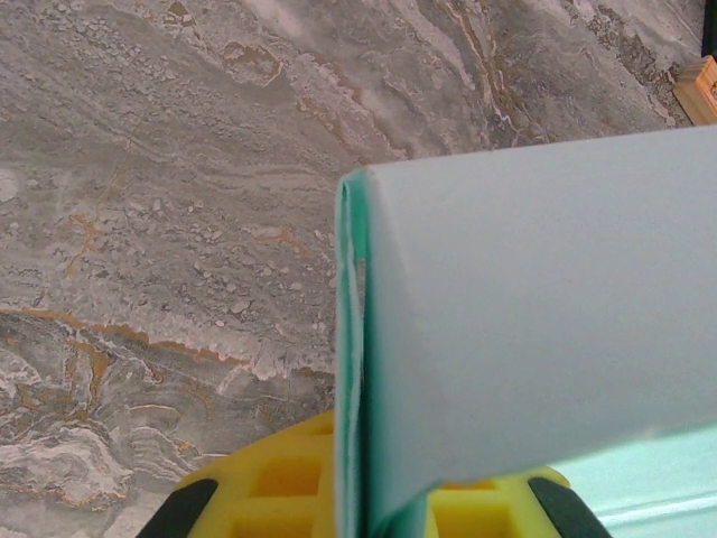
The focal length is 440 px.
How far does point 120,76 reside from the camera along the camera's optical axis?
15.0cm

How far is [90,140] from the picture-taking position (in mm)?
145

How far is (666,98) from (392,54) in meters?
0.20

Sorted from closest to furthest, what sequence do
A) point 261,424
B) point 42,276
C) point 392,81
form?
point 42,276 → point 261,424 → point 392,81

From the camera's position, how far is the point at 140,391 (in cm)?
14.7

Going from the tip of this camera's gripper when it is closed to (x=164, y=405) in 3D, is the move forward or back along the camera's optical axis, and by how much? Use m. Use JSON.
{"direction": "forward", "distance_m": 0.057}

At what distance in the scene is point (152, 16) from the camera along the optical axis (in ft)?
0.51

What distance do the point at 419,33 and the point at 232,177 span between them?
0.370 feet

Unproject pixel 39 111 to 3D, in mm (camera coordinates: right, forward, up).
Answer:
(-104, 140, 51)

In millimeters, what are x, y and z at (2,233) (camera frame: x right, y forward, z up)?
(-111, 134, 11)

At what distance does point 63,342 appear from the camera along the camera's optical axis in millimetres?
139

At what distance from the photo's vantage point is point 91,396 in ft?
0.46

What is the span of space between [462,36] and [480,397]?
0.650 feet

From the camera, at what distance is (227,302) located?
161mm

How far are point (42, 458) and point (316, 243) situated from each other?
0.11m

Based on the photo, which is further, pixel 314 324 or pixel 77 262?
pixel 314 324

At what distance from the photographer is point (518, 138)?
22.4 centimetres

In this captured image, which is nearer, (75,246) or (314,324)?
(75,246)

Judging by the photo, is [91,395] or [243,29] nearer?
[91,395]

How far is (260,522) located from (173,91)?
149mm

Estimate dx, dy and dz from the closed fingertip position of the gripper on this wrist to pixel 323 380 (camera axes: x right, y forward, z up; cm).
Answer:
(-1.7, 8.1, -0.9)

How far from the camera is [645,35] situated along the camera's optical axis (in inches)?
10.75

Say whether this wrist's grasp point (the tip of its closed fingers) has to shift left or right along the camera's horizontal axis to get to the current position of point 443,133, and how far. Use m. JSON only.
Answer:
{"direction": "right", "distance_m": 0.036}

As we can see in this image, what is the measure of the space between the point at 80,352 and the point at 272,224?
7.7cm

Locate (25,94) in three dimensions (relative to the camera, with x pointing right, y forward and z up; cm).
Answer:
(-10.8, 13.8, 5.6)

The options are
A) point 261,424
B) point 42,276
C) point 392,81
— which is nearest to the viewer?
point 42,276

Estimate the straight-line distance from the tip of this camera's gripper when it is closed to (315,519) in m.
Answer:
0.04
